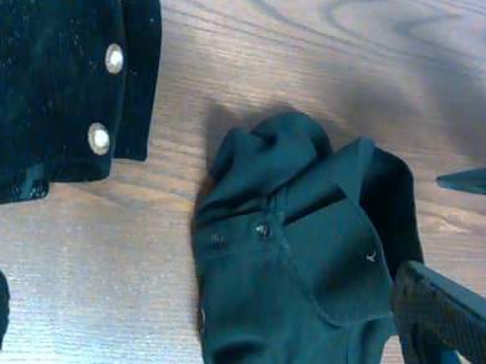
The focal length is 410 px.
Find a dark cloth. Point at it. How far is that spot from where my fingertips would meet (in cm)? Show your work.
Where the fingertips would meet: at (188, 283), depth: about 9.5 cm
Dark cloth: at (306, 234), depth: about 29.2 cm
Ahead = object depth - fingertip depth = 29.2 - 9.5 = 19.7 cm
Right of the fingertips: about 8.3 cm
Down from the fingertips: about 3.4 cm
Distance = sqrt(ahead^2 + right^2 + down^2) = sqrt(19.7^2 + 8.3^2 + 3.4^2) = 21.6 cm
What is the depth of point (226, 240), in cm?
31.8
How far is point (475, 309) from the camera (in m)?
0.07
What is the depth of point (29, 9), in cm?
31.9
